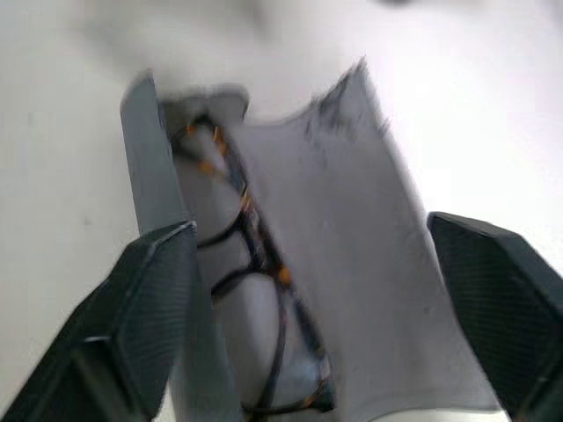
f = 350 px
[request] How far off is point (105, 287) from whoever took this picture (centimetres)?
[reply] Its depth is about 6.4 cm.
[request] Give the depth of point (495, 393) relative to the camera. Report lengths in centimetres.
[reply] About 7.2 cm.
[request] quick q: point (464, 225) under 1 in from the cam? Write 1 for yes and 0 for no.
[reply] 0
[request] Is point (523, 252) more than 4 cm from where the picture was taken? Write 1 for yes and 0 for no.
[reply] 1
